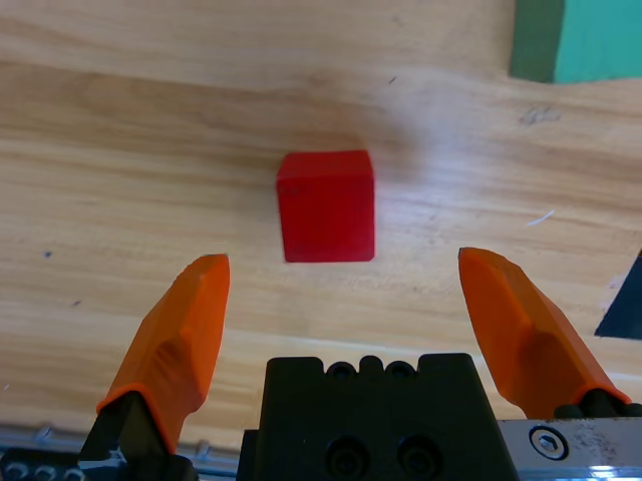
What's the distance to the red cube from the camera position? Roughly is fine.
16 cm, roughly.
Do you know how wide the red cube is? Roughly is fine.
Around 4 cm, I'd say.
